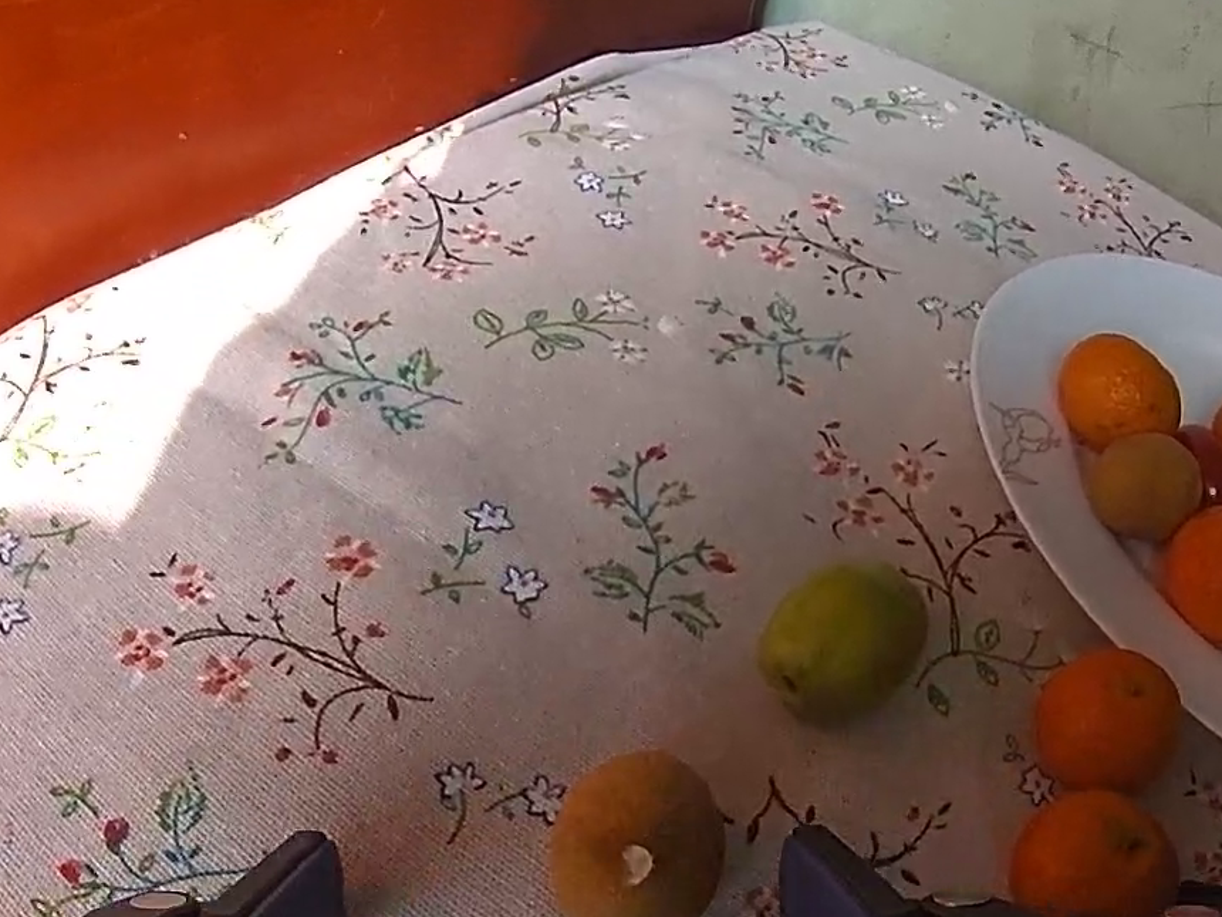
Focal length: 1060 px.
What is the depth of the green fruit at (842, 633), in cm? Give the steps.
Actual size ≈ 2.6 cm
Edges: (802, 583), (890, 693)
Size in pixels = √((890 - 802)² + (693 - 583)²) = 141 px
Distance = focal length × actual size / size in pixels = 1060 × 2.6 / 141 = 19.5 cm
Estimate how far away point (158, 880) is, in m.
0.16
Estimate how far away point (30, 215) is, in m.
0.24
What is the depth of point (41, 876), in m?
0.16
